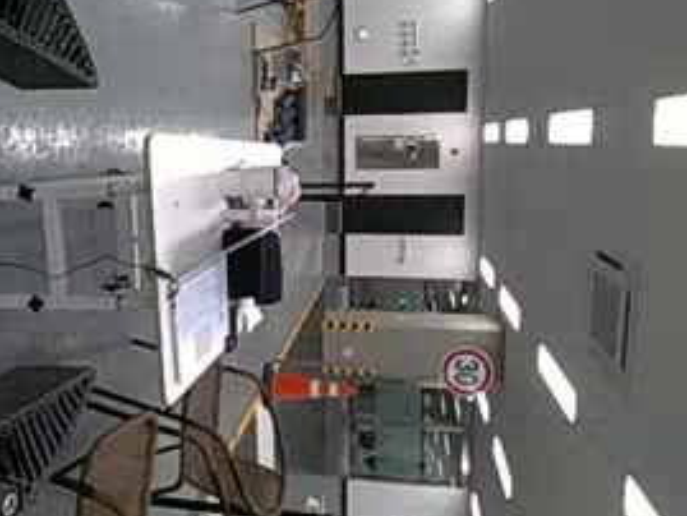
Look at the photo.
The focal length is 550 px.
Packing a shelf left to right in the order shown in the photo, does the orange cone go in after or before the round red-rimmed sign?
before
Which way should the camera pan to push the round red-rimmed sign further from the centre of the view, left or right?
left
